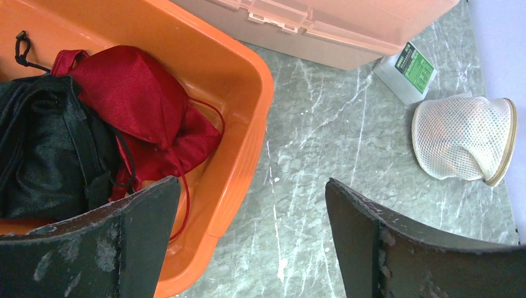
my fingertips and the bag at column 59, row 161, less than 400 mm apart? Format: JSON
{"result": true}
